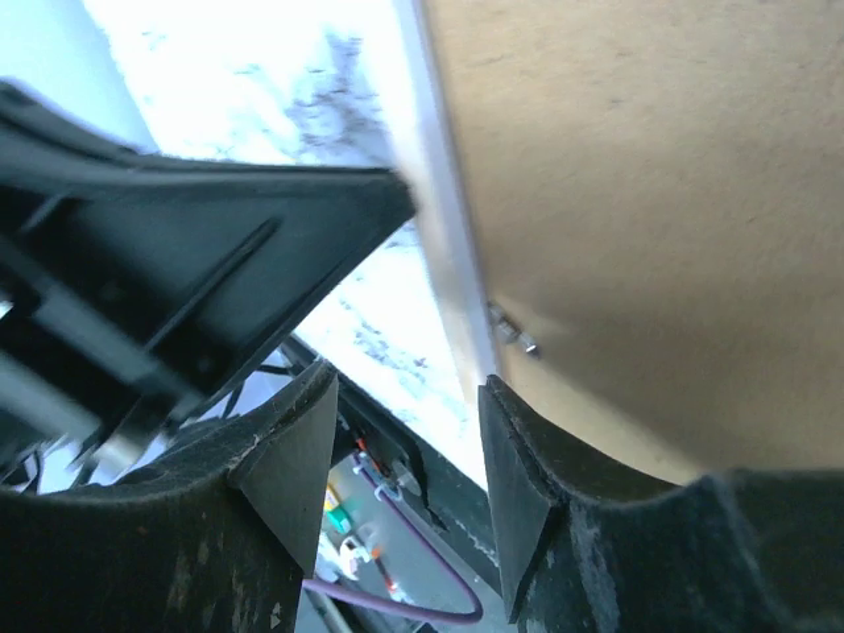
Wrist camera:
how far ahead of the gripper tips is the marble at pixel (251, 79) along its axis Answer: The marble at pixel (251, 79): 15.6 cm.
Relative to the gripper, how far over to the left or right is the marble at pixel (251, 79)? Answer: 7.4 cm left, roughly.
